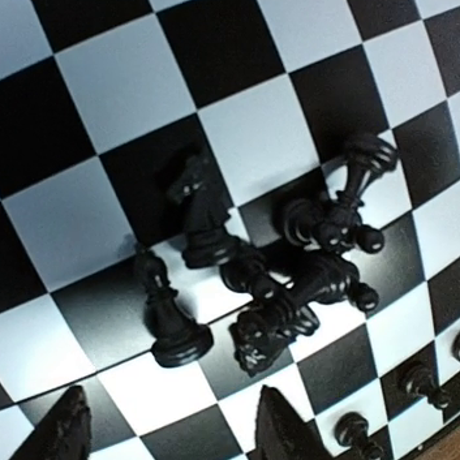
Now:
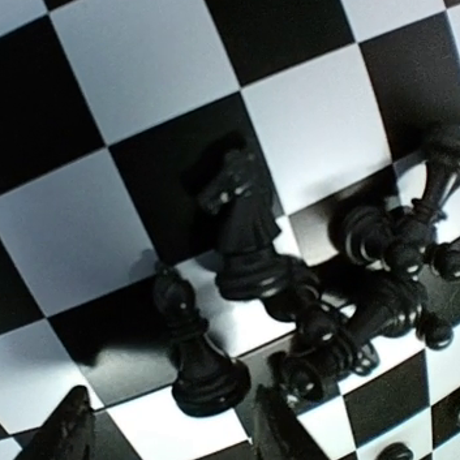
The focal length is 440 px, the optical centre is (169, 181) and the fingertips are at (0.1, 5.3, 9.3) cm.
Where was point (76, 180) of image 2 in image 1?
[74, 181]
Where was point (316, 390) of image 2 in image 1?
[263, 337]
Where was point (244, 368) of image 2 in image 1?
[207, 328]
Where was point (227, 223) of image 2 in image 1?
[189, 211]
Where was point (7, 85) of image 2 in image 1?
[21, 108]
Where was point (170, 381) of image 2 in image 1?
[149, 345]
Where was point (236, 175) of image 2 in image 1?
[194, 174]
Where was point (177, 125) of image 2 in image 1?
[151, 138]
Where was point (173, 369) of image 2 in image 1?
[152, 335]
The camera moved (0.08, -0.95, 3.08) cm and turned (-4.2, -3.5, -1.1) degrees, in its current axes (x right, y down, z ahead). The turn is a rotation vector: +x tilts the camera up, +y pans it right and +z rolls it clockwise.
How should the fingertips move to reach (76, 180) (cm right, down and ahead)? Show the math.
In image 1: (74, 181)
Lens distortion: small
Without the rotation = (74, 181) rotated by (4.2, 3.5, 1.1) degrees = (102, 147)
Disparity in y = 147 - 180 = -33 px
Pixels from centre = 147 - 181 = -34 px
Depth = (focal length * move down - pixels from centre * move ahead) / disparity = (440 * (-0.95) - (-34) * 3.08) / (-33) = (-418 - (-104.72)) / (-33) = -313.28 / (-33) = 9.5 cm
Right of the camera = (x - centre x) * depth / focal length = (76 - 169) * 9.5 / 440 = -2.0 cm
Down from the camera = (y - centre y) * depth / focal length = (180 - 181) * 9.5 / 440 = 0.0 cm
Offset = (right, down, depth) - fingertips = (-2.0, 0.0, 9.5) - (0.1, 5.3, 9.3) = (-2.1, -5.3, 0.2) cm
Between the fingers? no
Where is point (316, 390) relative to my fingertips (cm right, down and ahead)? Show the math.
In image 1: (263, 337)
Lens distortion: too large to triangulate
Depth: about 8.4 cm
Right of the camera: about 3.2 cm
Down from the camera: about 4.5 cm
Offset = (right, down, depth) - fingertips = (3.2, 4.5, 8.4) - (0.1, 5.3, 9.3) = (3.1, -0.8, -0.9) cm
Between the fingers? maybe
